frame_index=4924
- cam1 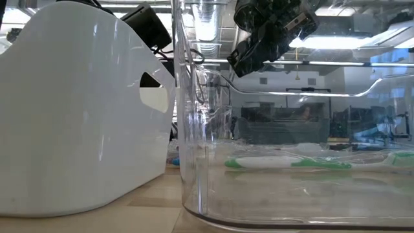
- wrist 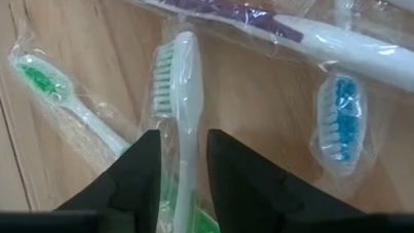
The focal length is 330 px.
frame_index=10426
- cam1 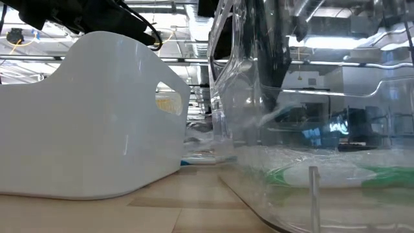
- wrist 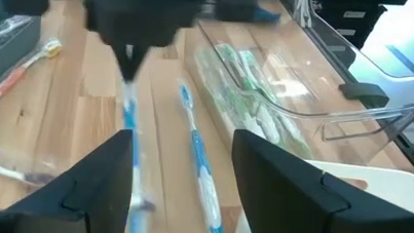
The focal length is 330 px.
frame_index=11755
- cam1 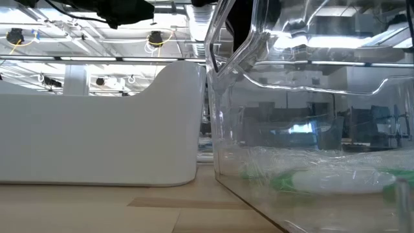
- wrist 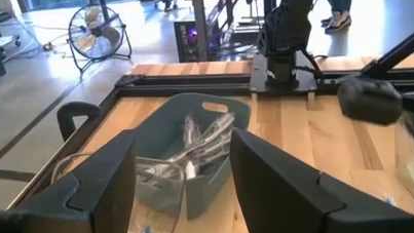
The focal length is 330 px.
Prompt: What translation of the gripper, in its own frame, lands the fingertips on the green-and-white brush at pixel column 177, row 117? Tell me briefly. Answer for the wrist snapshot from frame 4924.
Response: 0.3 centimeters left, 0.3 centimeters up and 1.4 centimeters forward.

